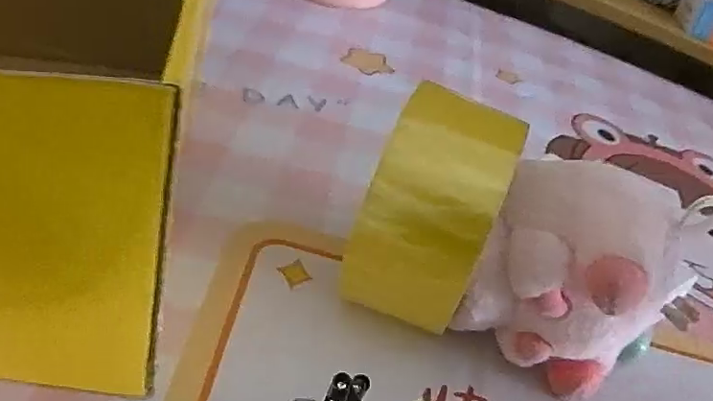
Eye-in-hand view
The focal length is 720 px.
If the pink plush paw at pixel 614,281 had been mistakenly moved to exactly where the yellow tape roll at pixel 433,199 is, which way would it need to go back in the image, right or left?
right
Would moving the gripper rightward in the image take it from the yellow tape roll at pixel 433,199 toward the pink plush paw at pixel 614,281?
yes
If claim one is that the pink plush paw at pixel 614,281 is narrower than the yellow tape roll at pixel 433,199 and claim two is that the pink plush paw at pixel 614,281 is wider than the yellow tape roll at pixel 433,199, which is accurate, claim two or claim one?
claim one
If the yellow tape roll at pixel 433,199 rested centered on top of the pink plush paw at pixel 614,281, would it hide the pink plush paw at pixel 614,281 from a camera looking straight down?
yes
